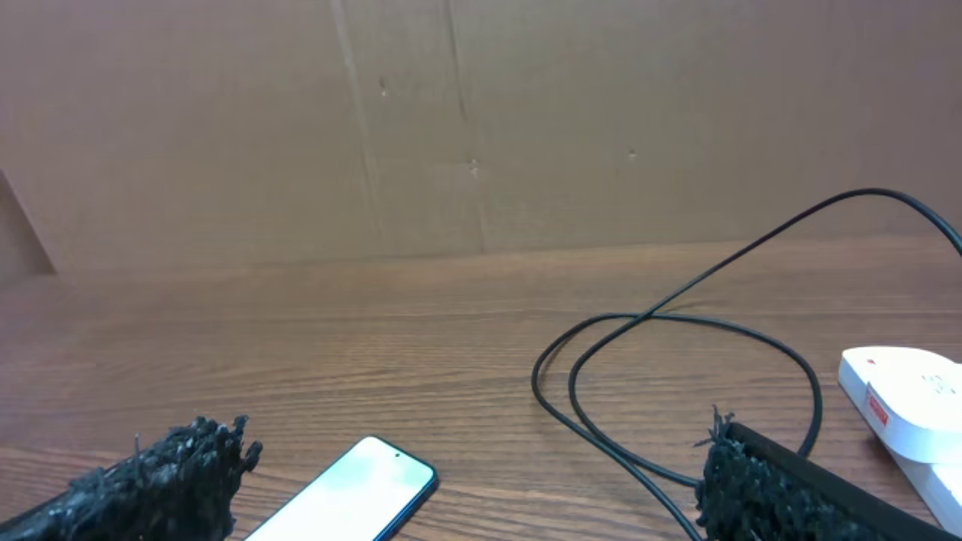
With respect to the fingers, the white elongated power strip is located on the right.
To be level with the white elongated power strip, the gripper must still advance 0.167 m.
